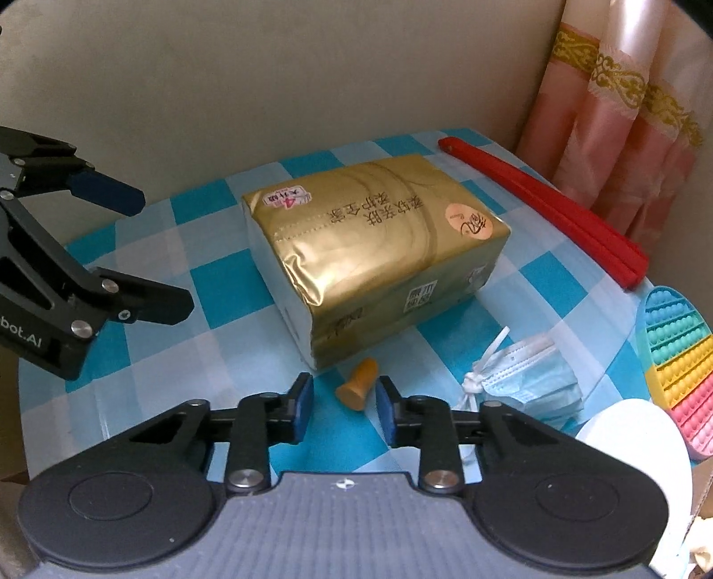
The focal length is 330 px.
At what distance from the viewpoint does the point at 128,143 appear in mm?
213

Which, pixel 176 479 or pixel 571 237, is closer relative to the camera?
pixel 176 479

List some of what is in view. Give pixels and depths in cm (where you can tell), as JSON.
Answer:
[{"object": "folded blue face mask", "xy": [530, 379], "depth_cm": 14.8}, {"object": "red folded fan", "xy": [544, 209], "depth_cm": 29.3}, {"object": "gold tissue pack", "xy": [379, 250], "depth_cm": 15.7}, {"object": "blue checked cloth", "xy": [214, 356], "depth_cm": 18.5}, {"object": "small orange cone", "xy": [357, 386], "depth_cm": 16.7}, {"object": "pink curtain", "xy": [624, 134]}]

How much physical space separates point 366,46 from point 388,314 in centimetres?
27.1

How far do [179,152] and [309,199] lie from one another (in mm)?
169

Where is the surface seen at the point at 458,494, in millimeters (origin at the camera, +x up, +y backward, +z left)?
(-36, -54, -22)

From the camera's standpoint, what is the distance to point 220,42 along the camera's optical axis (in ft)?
0.623

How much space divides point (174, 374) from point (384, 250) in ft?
0.452

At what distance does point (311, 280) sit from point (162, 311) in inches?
2.60

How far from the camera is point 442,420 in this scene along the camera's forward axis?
8.4 centimetres

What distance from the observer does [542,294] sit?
0.770 ft

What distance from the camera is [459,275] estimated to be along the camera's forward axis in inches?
7.28

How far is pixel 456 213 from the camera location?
0.180m

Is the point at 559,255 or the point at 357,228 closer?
the point at 357,228

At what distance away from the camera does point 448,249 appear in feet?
0.536

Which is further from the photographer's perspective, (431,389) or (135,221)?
(135,221)

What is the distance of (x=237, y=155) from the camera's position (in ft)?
0.939

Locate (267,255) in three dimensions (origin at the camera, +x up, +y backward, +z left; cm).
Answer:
(2.7, -17.5, 4.2)
